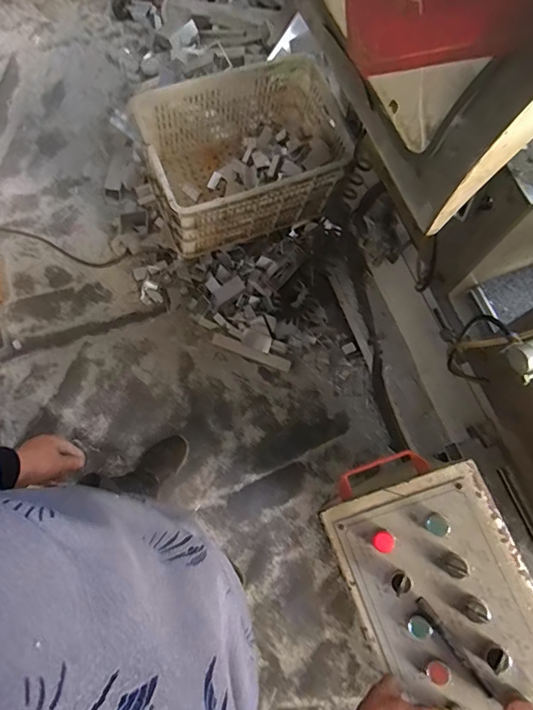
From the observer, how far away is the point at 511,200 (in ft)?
2.315

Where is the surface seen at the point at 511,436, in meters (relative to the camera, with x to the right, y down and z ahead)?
(0.521, 0.173, 0.974)

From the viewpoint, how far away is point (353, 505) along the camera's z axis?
2.146 ft

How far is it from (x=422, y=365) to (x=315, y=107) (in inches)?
29.59

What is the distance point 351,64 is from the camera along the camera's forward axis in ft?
2.178

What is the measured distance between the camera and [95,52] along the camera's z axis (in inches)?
66.99

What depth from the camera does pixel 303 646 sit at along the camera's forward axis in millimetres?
1228

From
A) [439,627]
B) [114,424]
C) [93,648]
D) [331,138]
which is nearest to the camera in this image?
[93,648]

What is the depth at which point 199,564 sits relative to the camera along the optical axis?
1.228 ft

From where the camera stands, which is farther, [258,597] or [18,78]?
[18,78]

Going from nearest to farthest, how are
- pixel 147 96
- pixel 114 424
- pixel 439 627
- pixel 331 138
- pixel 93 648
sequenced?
1. pixel 93 648
2. pixel 439 627
3. pixel 147 96
4. pixel 331 138
5. pixel 114 424

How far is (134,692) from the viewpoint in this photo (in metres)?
0.225

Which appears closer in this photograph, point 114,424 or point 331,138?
point 331,138

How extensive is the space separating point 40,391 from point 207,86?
992 millimetres

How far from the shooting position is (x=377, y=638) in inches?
24.06

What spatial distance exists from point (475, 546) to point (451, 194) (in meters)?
0.454

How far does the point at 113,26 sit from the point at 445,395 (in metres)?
1.837

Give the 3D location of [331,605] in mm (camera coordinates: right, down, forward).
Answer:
(187, 726, 1313)

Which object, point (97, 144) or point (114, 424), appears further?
point (97, 144)

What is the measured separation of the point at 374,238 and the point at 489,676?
0.921 meters

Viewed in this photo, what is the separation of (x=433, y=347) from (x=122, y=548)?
1.089 metres

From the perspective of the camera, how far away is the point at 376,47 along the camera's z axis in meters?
0.599

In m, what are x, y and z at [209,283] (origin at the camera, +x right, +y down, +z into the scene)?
(-0.185, -0.232, 1.445)
